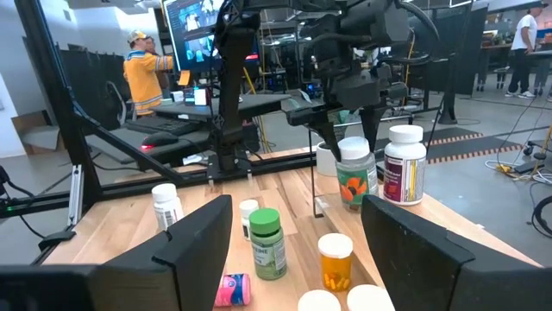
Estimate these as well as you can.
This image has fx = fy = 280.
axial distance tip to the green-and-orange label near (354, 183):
30.9 cm
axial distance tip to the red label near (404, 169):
32.4 cm
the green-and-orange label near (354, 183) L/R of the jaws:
right
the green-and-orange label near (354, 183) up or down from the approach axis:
down
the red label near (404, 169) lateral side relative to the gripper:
right
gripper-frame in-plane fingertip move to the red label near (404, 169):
right: 20.1 cm, down: 12.3 cm
